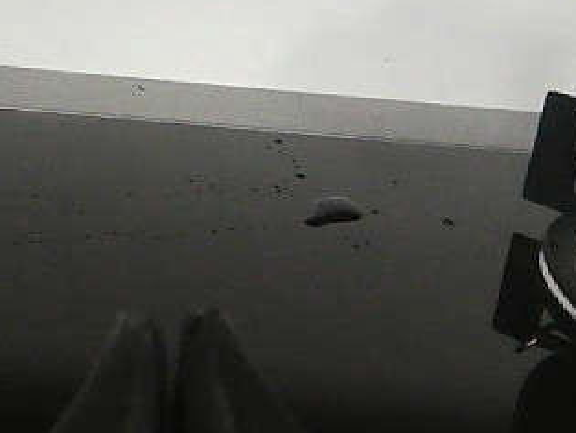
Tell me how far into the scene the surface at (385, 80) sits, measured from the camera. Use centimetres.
I'd estimate 58.0 centimetres.

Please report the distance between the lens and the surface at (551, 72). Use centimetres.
It's 59.3 centimetres away.

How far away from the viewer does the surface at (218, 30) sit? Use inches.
The surface at (218, 30) sits about 21.7 inches away.

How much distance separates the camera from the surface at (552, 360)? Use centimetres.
About 32.1 centimetres.

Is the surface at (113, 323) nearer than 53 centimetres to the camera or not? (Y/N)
Y

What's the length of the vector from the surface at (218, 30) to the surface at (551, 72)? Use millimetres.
My estimate is 212 millimetres.

